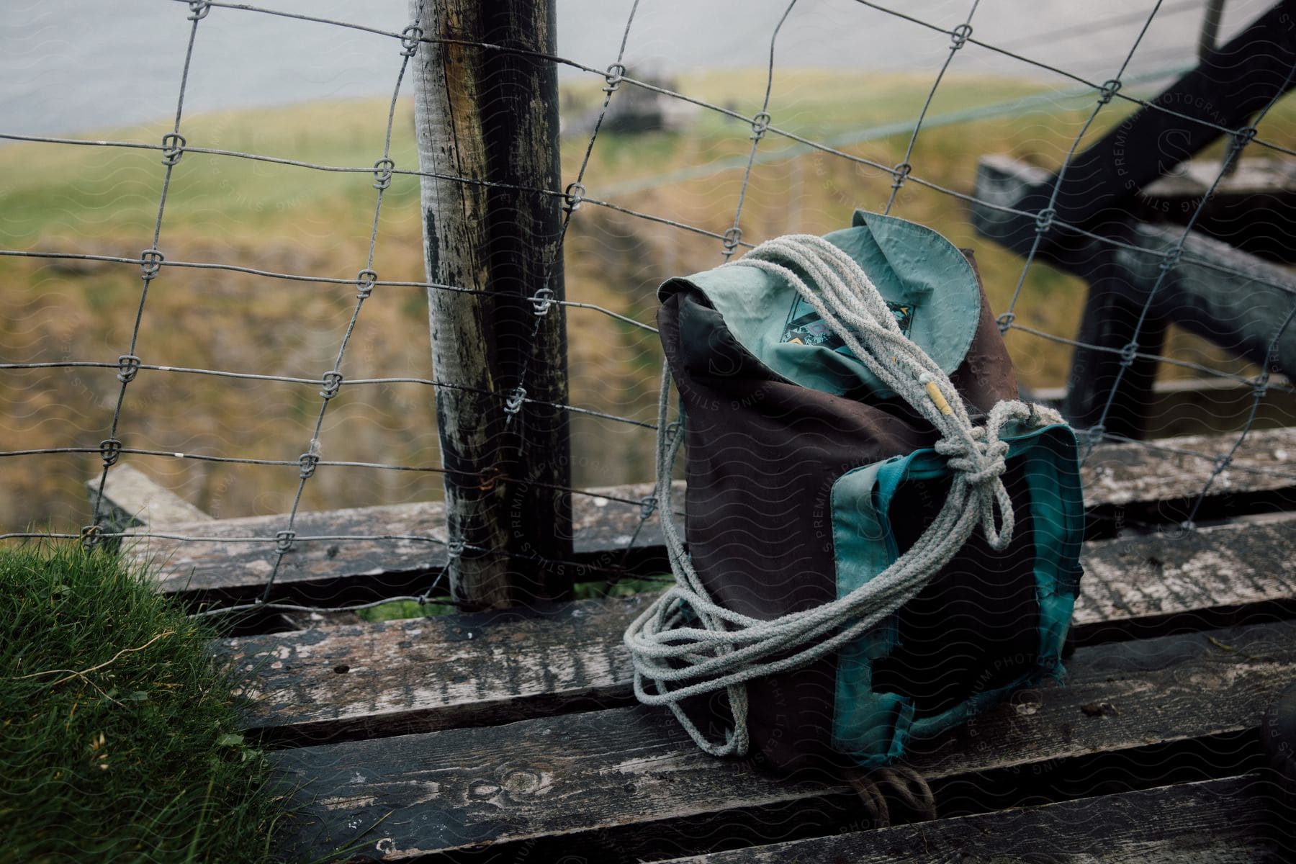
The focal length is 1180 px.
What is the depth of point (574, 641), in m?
1.114
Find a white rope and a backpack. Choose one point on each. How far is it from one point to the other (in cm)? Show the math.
White rope: at (819, 631), depth: about 91.0 cm
Backpack: at (850, 502), depth: about 89.8 cm
Difference across the image: about 10.2 cm
Depth difference = 91.0 - 89.8 = 1.2 cm
Straight-line distance = sqrt(difference across the image^2 + depth difference^2) = sqrt(10.2^2 + 1.2^2) = 10.3 cm
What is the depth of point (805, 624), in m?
0.912
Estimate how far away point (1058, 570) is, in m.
1.003
